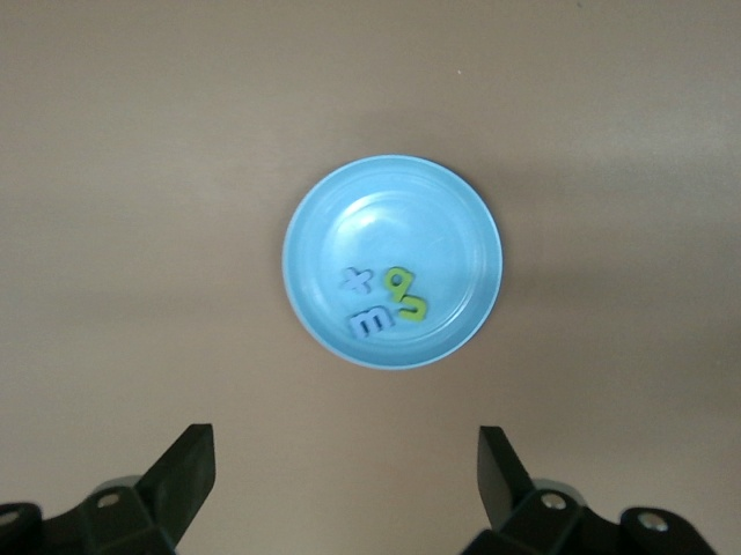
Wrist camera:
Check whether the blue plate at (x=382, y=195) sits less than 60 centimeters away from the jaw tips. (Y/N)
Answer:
Y
